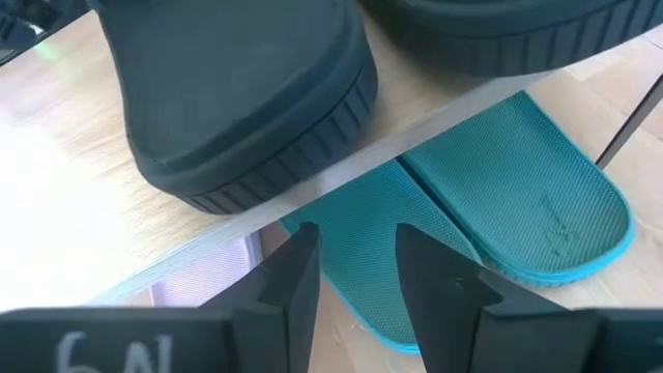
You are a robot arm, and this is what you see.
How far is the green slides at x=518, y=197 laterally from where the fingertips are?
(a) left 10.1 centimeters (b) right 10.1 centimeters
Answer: b
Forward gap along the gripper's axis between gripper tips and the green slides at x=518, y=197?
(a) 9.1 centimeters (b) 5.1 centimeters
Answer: a
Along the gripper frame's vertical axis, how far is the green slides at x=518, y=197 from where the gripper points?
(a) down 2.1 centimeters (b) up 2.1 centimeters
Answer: a
